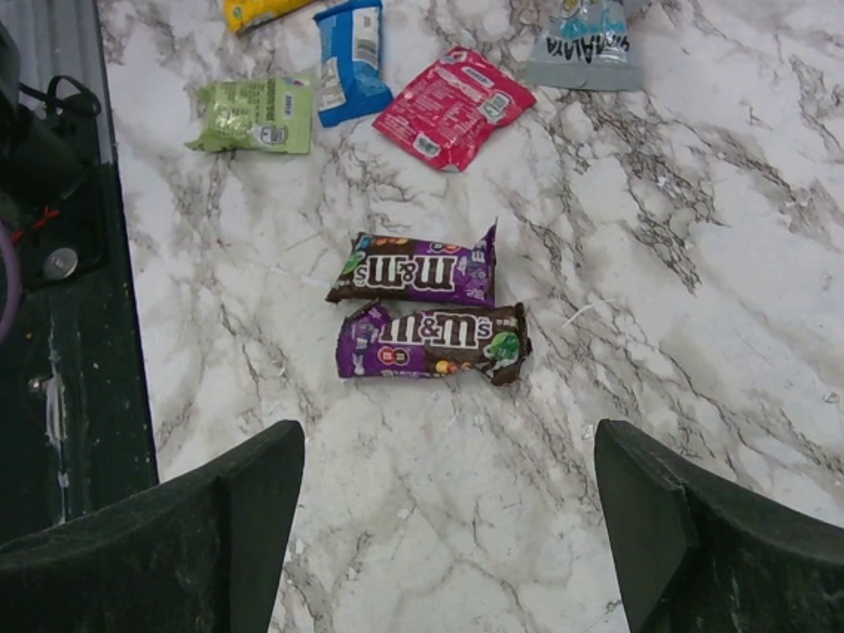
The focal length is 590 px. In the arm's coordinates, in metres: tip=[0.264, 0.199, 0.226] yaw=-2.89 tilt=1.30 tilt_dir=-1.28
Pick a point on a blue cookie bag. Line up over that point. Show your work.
Blue cookie bag: at (355, 92)
Where the gripper would land: (509, 534)
Error right in the image ~ -0.111 m
Error up in the image ~ 0.341 m
Image right, in the arm's axes = (cos(yaw), sin(yaw)) = (cos(-2.89), sin(-2.89)) = (-0.969, -0.249)
Image up, in the arm's axes = (-sin(yaw), cos(yaw)) = (0.249, -0.969)
Move = error right * image right + error up * image up = -0.111 * (-0.969, -0.249) + 0.341 * (0.249, -0.969) = (0.192, -0.303) m
New position = tip + move = (0.264, 0.199) + (0.192, -0.303) = (0.456, -0.104) m
Distance to move = sqrt(0.192**2 + (-0.303)**2) = 0.359 m
Lined up before the move (within 0.02 m)? 0.359 >= 0.02, so no
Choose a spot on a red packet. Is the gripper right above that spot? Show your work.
Red packet: at (464, 97)
Where the gripper would land: (509, 534)
Error right in the image ~ -0.024 m
Error up in the image ~ 0.330 m
Image right, in the arm's axes = (cos(yaw), sin(yaw)) = (cos(-2.89), sin(-2.89)) = (-0.969, -0.249)
Image up, in the arm's axes = (-sin(yaw), cos(yaw)) = (0.249, -0.969)
Move = error right * image right + error up * image up = -0.024 * (-0.969, -0.249) + 0.330 * (0.249, -0.969) = (0.105, -0.314) m
New position = tip + move = (0.264, 0.199) + (0.105, -0.314) = (0.369, -0.115) m
Distance to move = sqrt(0.105**2 + (-0.314)**2) = 0.331 m
Lined up (within 0.02 m)? 0.331 >= 0.02, so no
